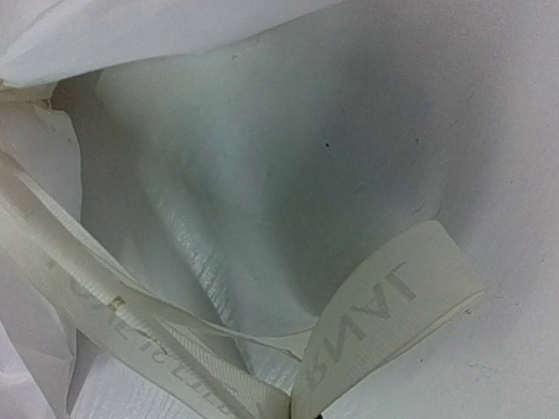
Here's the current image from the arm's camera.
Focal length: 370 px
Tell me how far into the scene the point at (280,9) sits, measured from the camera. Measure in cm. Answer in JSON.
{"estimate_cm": 10.6}
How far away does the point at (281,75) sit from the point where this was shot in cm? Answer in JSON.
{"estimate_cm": 11.0}
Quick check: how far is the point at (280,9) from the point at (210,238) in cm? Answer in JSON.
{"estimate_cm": 7.8}
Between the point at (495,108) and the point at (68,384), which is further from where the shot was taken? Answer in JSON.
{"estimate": "point at (68,384)"}
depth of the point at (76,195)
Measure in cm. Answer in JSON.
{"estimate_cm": 11.6}
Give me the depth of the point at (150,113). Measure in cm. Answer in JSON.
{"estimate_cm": 11.3}
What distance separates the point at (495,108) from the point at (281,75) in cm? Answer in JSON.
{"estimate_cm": 7.3}
